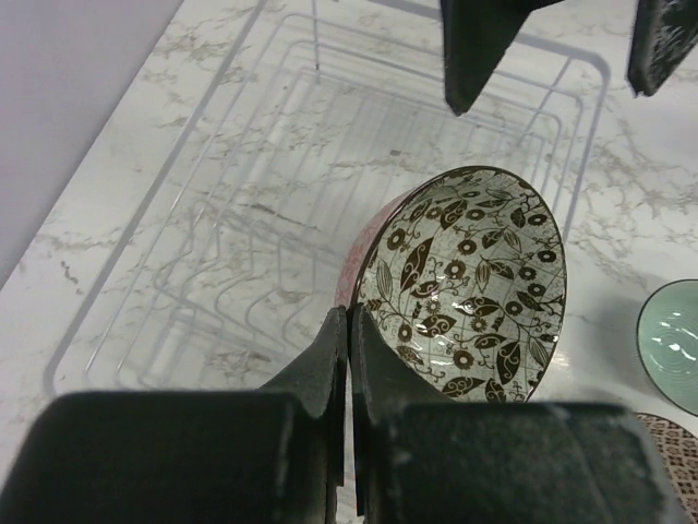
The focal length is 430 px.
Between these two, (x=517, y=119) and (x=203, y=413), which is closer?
(x=203, y=413)

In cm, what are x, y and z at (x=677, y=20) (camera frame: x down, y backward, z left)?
(-7.7, -13.5, -10.3)

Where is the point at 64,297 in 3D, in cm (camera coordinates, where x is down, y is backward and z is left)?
(3.3, -41.5, 28.5)

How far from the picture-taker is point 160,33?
0.511 metres

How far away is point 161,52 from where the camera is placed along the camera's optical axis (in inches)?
19.78

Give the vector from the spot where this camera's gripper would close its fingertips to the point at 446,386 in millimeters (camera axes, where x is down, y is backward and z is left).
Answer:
(43, -63, -47)

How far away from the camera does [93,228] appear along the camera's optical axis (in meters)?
0.436

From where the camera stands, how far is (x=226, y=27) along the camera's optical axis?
51.3 cm

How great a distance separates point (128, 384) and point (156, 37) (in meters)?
0.401

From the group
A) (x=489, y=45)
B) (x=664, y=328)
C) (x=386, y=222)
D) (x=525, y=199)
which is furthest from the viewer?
(x=664, y=328)

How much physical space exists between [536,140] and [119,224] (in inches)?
17.67

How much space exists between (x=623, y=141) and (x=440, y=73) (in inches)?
8.41

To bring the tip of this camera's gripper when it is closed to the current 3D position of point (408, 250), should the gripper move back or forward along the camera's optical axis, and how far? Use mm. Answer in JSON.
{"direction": "forward", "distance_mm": 59}

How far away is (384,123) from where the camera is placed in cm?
46.9

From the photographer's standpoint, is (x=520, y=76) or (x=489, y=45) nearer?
(x=489, y=45)

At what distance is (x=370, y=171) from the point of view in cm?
45.2

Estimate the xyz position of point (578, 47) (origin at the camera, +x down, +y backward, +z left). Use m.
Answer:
(-0.254, -0.498, -0.263)

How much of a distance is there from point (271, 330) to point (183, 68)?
328mm

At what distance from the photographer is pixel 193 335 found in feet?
1.320

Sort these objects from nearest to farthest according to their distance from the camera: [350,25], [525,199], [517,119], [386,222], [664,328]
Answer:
[386,222] → [525,199] → [664,328] → [517,119] → [350,25]

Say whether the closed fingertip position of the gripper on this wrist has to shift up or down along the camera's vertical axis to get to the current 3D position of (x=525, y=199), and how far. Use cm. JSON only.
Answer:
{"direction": "up", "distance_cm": 4.7}

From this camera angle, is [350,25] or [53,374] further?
[350,25]

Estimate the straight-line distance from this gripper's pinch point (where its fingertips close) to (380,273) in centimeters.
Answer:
5.6

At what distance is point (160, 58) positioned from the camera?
0.500m

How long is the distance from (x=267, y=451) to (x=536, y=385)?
0.654 feet

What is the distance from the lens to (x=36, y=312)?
1.348 ft

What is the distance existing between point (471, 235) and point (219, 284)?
28.3 cm
